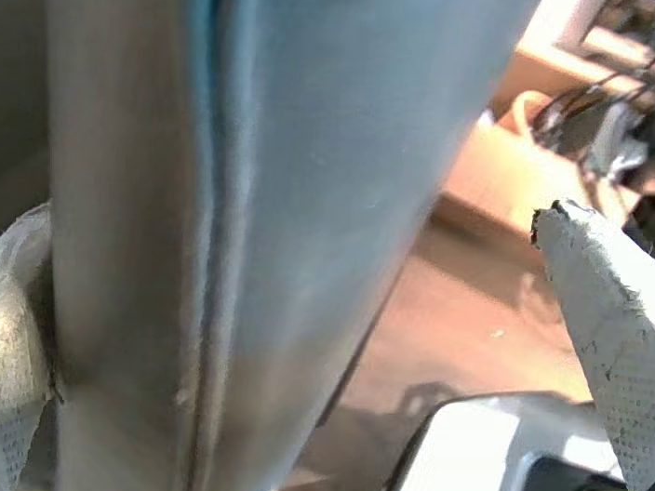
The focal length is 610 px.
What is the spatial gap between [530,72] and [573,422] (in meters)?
0.697

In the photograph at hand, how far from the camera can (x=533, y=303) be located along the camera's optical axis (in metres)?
1.083

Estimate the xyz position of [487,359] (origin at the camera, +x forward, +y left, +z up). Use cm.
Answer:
(98.1, -24.8, -18.0)

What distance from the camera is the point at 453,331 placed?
99.8 cm

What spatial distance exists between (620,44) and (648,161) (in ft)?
0.945

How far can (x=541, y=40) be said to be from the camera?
1.161 metres

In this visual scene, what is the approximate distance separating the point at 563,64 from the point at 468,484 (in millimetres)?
809

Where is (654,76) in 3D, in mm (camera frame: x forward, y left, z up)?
(1045, -526, 274)

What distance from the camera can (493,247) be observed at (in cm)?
113.2

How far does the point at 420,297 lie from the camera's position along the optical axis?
1.026 m

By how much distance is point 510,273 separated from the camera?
1114 mm

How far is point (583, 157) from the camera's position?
40.49 inches

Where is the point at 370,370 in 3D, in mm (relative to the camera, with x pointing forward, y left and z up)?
(903, -61, -186)

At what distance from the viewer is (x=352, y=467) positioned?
2.622ft

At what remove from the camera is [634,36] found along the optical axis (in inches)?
46.35

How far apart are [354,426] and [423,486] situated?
0.296 meters

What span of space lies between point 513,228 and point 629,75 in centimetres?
35.1
